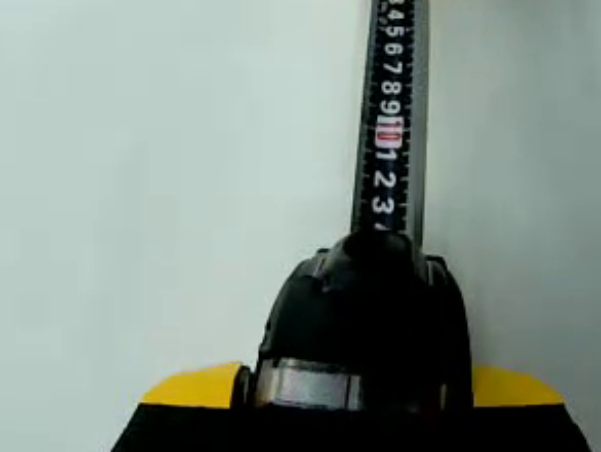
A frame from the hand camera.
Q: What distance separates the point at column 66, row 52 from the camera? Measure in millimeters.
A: I'd estimate 238mm.
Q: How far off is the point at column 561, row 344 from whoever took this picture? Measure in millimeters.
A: Around 149mm.
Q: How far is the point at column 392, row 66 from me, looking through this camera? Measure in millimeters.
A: 182mm.
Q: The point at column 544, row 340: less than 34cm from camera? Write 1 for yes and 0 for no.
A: 1
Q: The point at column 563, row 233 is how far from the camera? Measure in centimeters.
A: Looks like 15.9cm.
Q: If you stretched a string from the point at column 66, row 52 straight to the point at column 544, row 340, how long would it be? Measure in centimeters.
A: I'd say 30.8cm.
